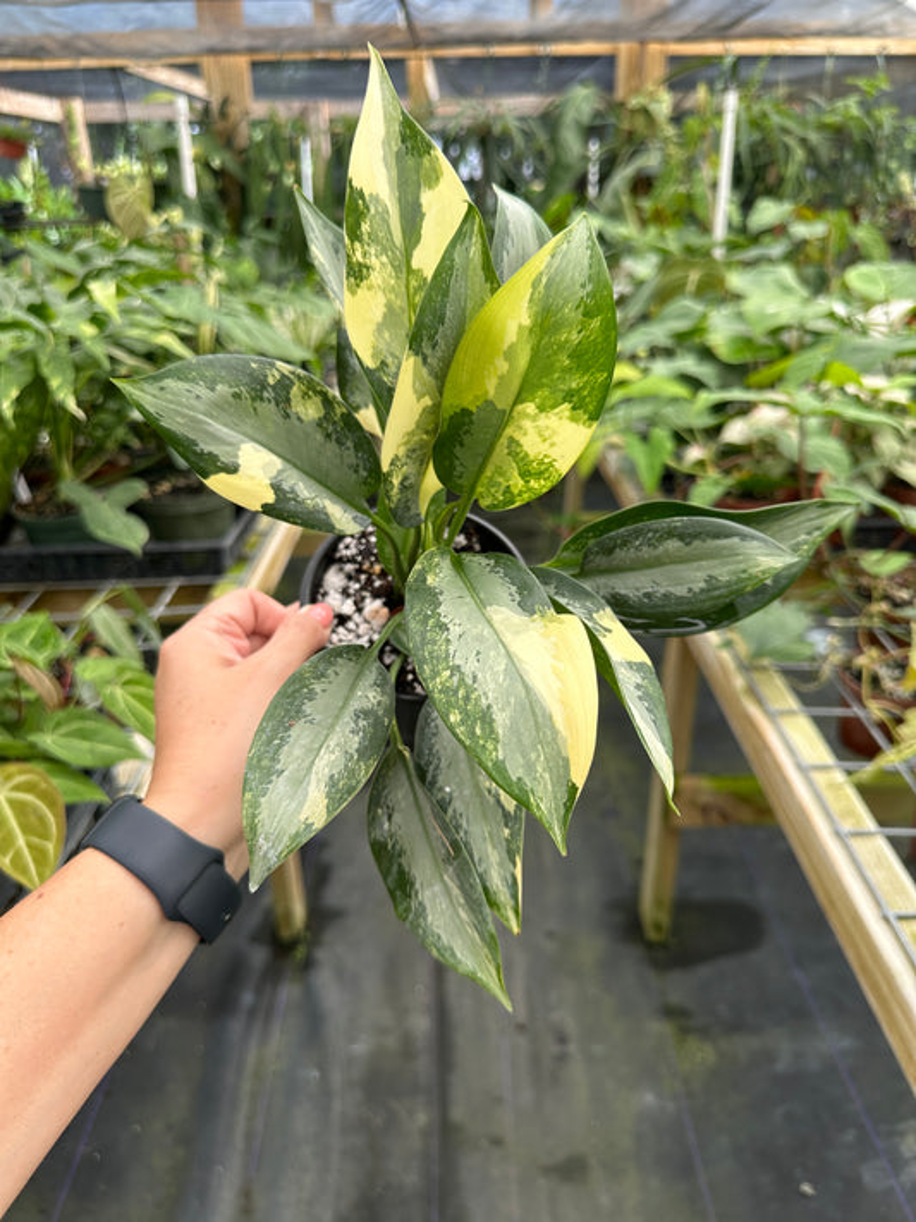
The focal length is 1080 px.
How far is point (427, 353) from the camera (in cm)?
38.8
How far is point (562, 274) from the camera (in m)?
0.354
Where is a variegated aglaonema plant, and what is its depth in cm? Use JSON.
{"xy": [411, 473], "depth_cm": 42.4}
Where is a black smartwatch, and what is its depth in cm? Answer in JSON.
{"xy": [169, 865], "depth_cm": 43.8}
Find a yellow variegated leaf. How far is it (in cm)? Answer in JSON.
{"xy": [392, 229], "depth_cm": 42.3}
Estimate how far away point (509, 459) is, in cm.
40.2
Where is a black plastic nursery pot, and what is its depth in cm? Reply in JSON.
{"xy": [322, 595], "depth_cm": 54.2}
